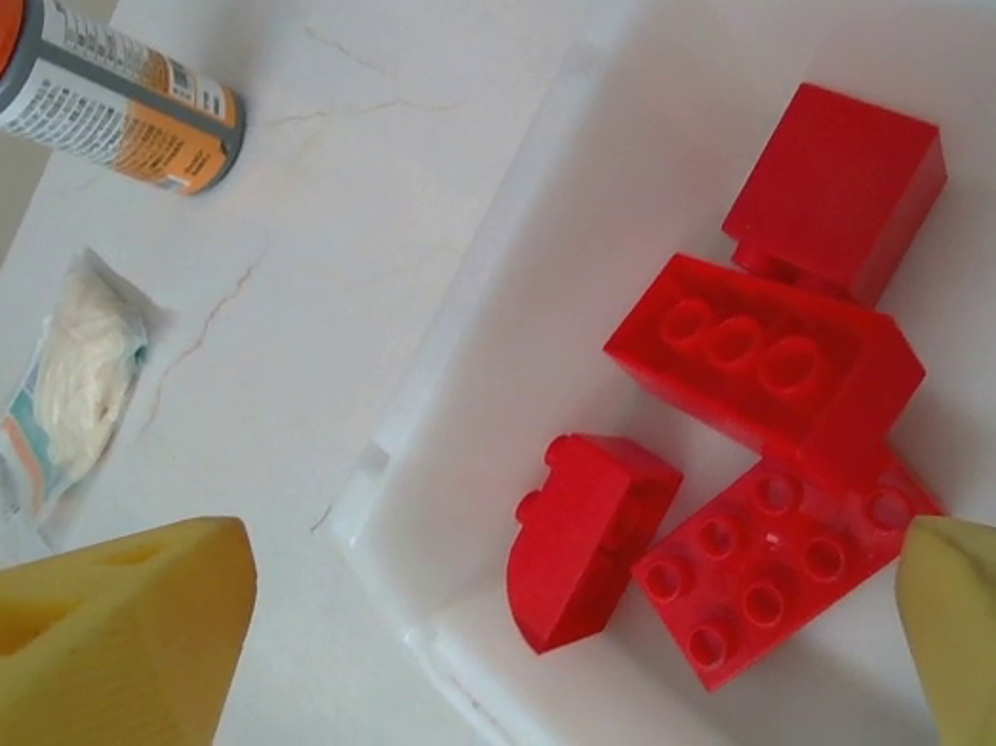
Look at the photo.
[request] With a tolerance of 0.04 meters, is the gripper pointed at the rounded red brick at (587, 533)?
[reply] no
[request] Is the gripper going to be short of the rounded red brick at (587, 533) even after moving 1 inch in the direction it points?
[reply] yes
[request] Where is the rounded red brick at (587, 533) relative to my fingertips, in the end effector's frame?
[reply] right: 0.003 meters, down: 0.054 meters, forward: 0.058 meters
